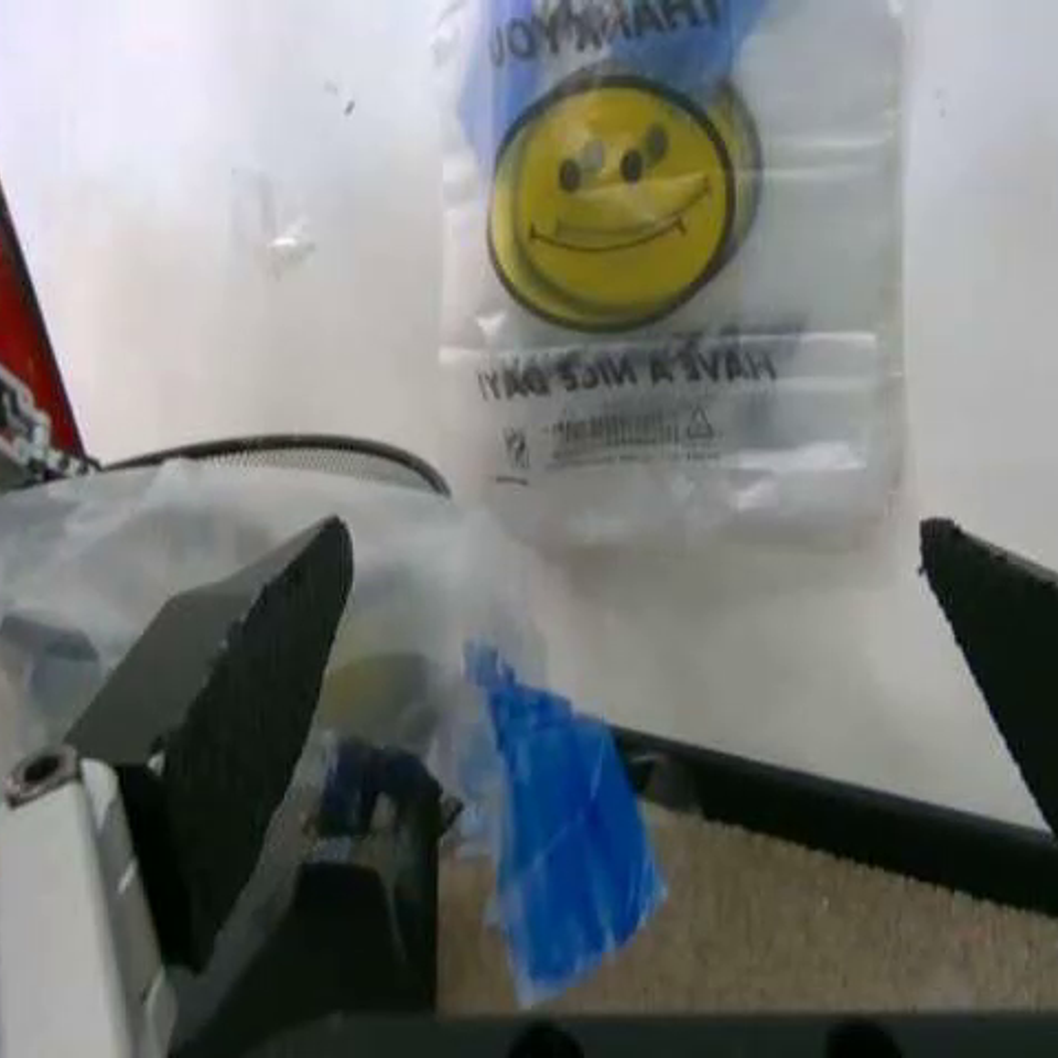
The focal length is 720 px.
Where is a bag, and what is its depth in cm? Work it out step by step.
Pixel: (671, 340)
Opposite edges: (444, 271), (898, 271)
Apparent span = 898 - 444 = 454 px
Real span ≈ 29.7 cm
Depth = focal length · real span / apparent span = 720 · 29.7 / 454 = 47.1 cm
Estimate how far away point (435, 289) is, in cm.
56.2
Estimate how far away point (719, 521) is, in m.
0.484
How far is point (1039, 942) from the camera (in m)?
0.477
